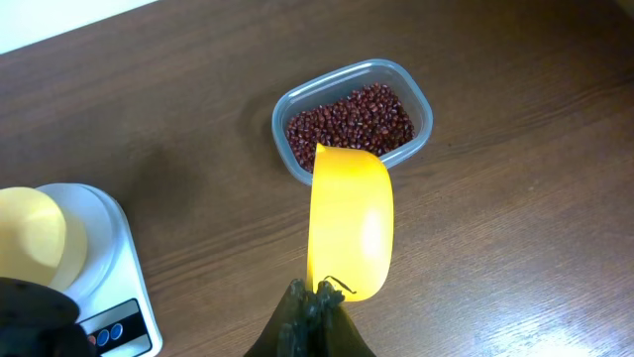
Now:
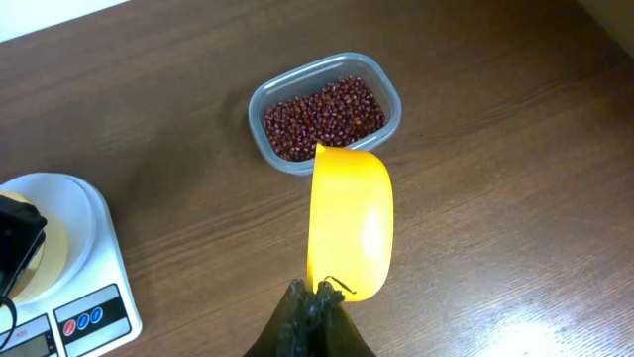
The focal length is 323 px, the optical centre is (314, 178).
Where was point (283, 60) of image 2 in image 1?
[304, 66]
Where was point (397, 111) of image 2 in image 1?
[427, 121]
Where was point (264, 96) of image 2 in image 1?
[288, 105]
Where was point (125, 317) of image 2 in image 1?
[145, 334]
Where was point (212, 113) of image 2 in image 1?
[231, 121]
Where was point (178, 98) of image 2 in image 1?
[197, 105]
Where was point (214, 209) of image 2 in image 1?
[234, 221]
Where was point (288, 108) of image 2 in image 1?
[312, 117]
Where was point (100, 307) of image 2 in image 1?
[120, 323]
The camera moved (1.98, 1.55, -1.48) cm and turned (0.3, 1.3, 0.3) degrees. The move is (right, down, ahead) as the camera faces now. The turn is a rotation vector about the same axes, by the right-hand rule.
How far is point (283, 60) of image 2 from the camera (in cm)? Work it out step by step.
Same point in image 1: (304, 66)
Lens distortion: small
Corrected for the turn = (304, 66) rotated by (-0.3, -1.3, -0.3) degrees = (296, 68)
Parallax in x = 296 − 283 = 13 px
Pixels from centre = 296 − 314 = -18 px
Depth = (focal length × move right − pixels from centre × move ahead) ÷ parallax = (323 × 1.98 − (-18) × (-1.48)) ÷ 13 = (639.54 − 26.64) ÷ 13 = 612.9 ÷ 13 = 47.1 cm
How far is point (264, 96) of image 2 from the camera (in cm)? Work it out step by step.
Same point in image 1: (288, 105)
Lens distortion: small
Corrected for the turn = (288, 105) rotated by (-0.3, -1.3, -0.3) degrees = (280, 107)
Parallax in x = 280 − 264 = 16 px
Pixels from centre = 280 − 314 = -34 px
Depth = (focal length × move right − pixels from centre × move ahead) ÷ parallax = (323 × 1.98 − (-34) × (-1.48)) ÷ 16 = (639.54 − 50.32) ÷ 16 = 589.22 ÷ 16 = 36.8 cm
